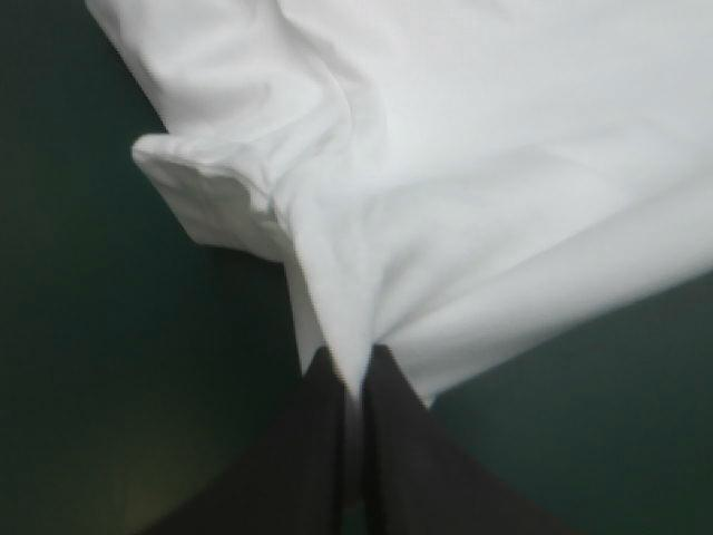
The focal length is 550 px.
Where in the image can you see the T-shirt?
(446, 167)

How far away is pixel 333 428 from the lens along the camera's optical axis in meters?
0.08

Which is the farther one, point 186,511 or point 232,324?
point 232,324

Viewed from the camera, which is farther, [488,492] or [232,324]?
[232,324]

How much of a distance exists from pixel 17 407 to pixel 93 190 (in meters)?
0.09

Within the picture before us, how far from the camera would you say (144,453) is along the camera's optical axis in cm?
21.6

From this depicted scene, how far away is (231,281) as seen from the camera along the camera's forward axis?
22.7 cm

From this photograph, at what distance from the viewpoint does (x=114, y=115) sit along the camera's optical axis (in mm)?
242

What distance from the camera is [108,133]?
0.788ft

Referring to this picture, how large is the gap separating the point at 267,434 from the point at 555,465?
16.3 centimetres

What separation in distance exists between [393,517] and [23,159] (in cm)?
23.9

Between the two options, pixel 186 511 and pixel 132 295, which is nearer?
pixel 186 511

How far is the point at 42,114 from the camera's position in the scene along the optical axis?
24.3 centimetres

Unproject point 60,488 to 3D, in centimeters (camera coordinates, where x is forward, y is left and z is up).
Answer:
(21.4, 11.2, -9.6)

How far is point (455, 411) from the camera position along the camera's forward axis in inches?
8.34

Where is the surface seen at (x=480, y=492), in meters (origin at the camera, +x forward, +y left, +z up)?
(0.067, -0.015, -0.030)

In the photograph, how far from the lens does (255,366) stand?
0.22m

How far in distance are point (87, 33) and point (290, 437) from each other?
23.5 centimetres
